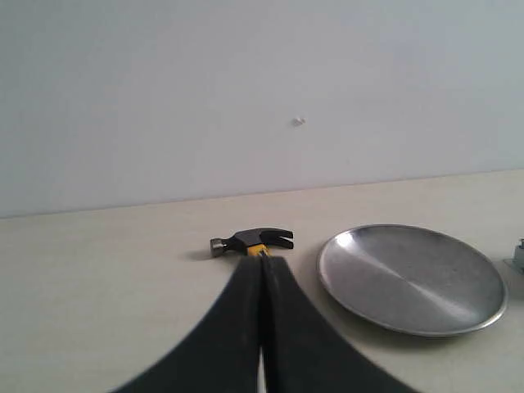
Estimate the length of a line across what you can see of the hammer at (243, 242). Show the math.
Actual span: about 10.9 cm
Edges: (210, 247), (292, 237)
Apparent span = sqrt((292 - 210)^2 + (247 - 237)^2) = 83 px
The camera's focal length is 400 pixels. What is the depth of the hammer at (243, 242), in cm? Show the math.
Depth = focal length * actual span / apparent span = 400 * 10.9 / 83 = 52.5 cm
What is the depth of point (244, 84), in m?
0.61
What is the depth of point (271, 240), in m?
0.53
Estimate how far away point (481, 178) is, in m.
0.71
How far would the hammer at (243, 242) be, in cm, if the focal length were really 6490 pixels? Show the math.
Depth = focal length * actual span / apparent span = 6490 * 10.9 / 83 = 852.3 cm
